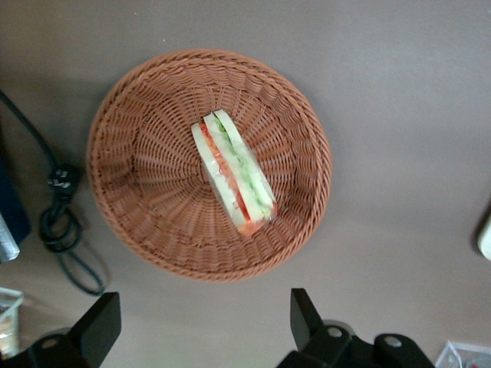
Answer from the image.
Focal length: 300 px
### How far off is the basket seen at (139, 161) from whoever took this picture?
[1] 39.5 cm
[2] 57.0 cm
1

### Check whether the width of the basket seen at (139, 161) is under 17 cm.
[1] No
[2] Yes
1

